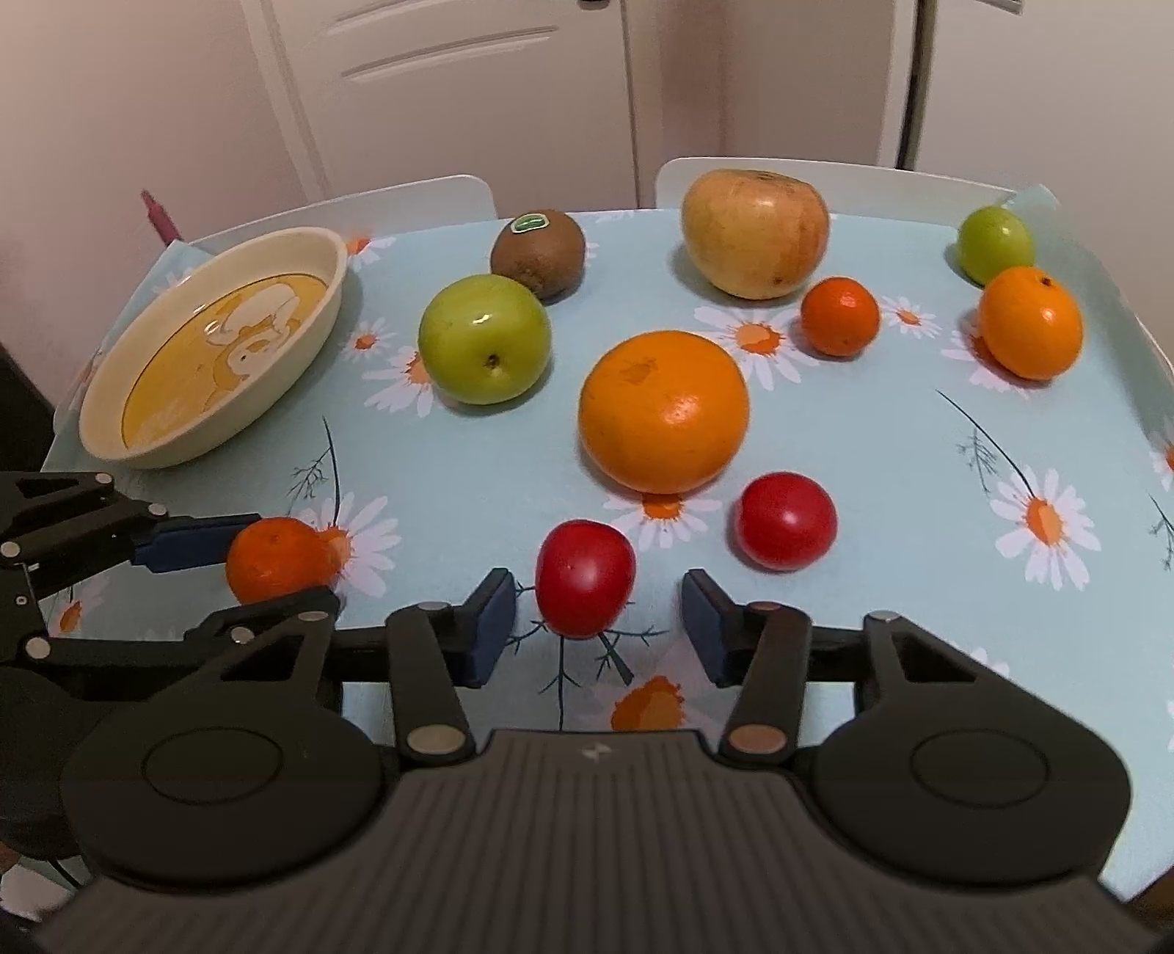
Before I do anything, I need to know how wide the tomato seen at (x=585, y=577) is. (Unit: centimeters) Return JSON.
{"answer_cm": 3.0}
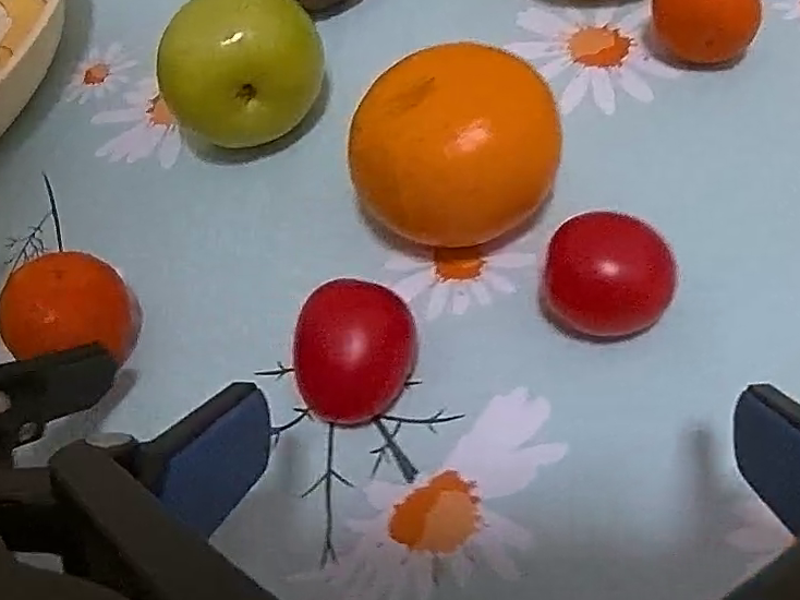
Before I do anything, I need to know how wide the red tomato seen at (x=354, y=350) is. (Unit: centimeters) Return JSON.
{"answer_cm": 3.1}
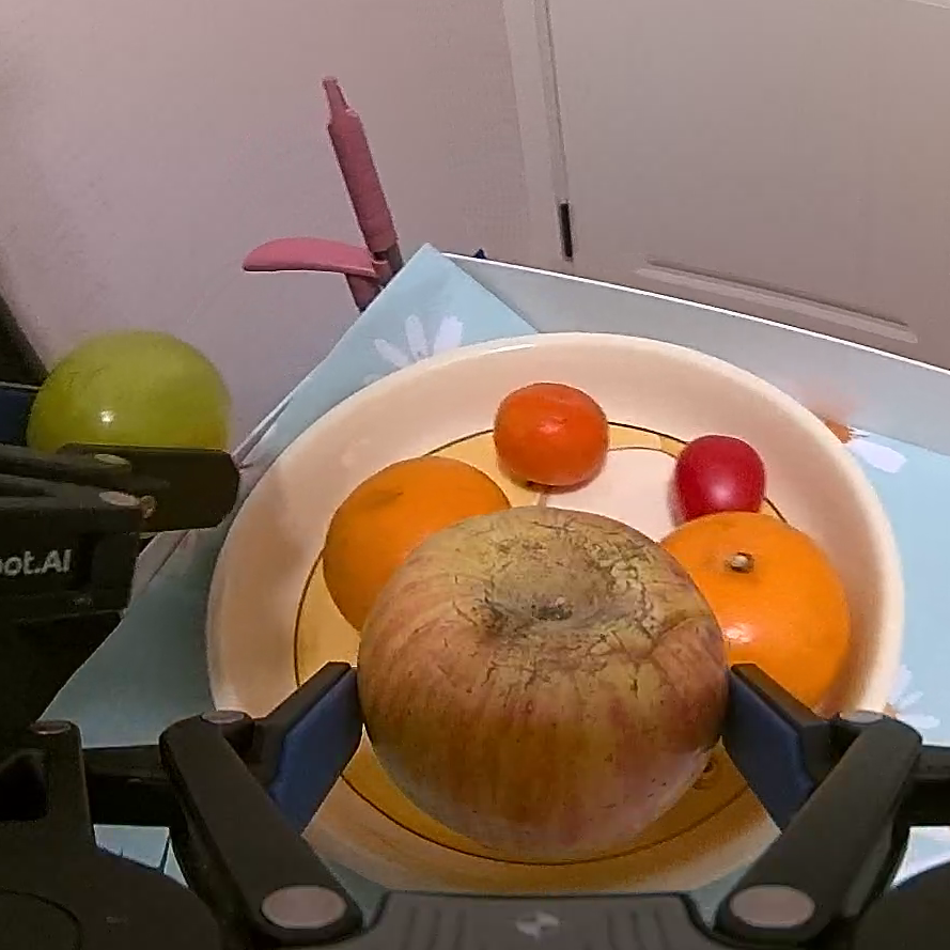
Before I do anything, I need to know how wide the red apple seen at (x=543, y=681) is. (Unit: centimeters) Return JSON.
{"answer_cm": 6.0}
